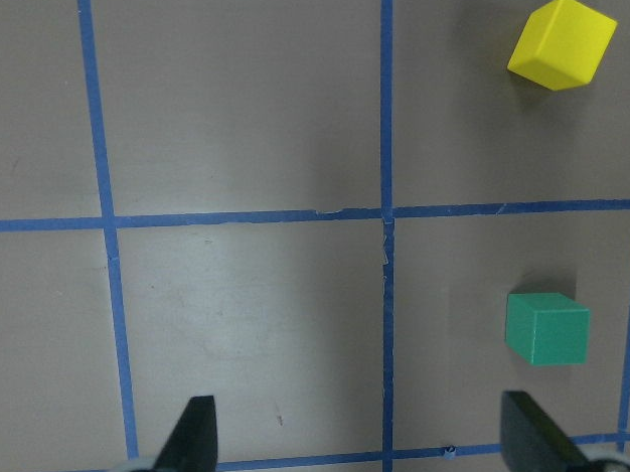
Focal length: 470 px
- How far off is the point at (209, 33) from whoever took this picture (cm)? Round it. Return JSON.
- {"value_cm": 38}
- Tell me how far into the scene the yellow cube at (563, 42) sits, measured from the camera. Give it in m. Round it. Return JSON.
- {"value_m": 0.35}
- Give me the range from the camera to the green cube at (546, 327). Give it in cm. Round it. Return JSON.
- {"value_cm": 39}
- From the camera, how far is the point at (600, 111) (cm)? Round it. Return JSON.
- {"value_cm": 41}
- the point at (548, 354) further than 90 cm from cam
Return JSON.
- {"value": false}
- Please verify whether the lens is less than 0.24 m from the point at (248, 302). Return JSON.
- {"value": false}
